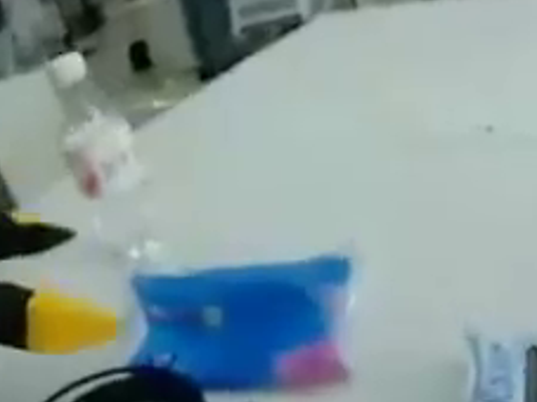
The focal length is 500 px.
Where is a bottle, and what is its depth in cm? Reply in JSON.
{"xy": [100, 157], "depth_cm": 38.0}
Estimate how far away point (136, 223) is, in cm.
41.5
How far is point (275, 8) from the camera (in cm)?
268.9
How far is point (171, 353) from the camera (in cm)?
27.2
